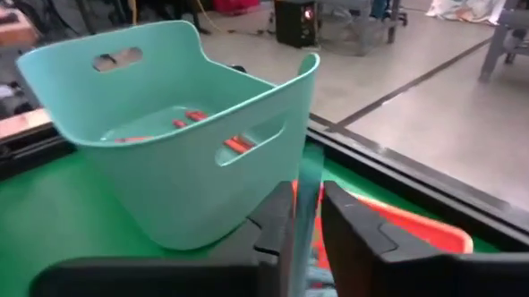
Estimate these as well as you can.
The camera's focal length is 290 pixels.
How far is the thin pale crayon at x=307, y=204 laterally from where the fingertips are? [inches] left: 0.1
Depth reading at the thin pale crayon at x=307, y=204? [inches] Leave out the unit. 4.1
